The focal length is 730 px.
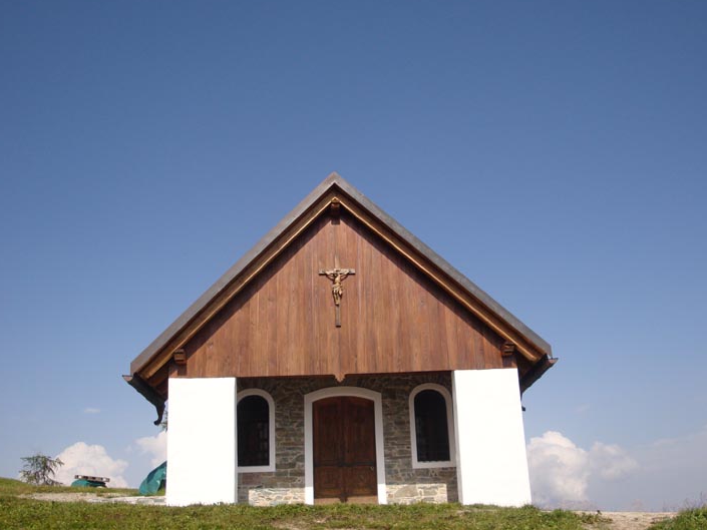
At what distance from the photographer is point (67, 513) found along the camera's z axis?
1331cm

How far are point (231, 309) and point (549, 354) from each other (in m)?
7.02

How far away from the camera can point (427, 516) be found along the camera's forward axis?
1367 cm

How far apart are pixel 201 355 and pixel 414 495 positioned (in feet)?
19.0

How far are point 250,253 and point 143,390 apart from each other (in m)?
4.04

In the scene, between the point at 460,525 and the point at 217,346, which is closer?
the point at 460,525

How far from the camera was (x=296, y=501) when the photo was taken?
16420 mm

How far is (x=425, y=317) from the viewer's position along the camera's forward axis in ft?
52.8

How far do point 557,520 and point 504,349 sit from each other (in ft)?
13.4

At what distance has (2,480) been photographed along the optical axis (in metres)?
28.1

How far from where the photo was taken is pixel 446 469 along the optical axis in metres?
16.7

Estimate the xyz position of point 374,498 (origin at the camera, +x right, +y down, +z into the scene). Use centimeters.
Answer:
(49, 541, 1687)

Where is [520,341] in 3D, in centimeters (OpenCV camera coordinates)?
(372, 170, 1602)

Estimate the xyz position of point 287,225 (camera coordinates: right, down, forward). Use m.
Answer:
(-1.48, -0.87, 16.26)

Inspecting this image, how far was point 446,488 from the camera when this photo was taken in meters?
16.6

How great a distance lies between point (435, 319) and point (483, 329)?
1109 millimetres

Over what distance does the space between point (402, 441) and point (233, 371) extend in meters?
4.34

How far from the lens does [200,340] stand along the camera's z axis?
52.2 ft

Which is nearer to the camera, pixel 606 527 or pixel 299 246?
pixel 606 527

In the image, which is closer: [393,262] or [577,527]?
[577,527]

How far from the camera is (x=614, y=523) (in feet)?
42.0
